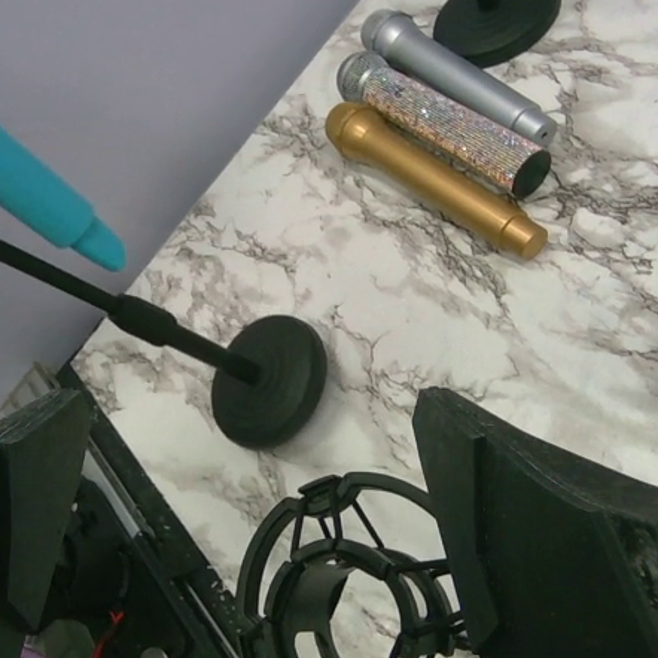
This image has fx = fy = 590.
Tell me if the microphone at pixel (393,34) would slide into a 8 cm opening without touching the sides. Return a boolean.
True

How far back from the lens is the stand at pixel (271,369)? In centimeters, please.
Approximately 45.2 cm.

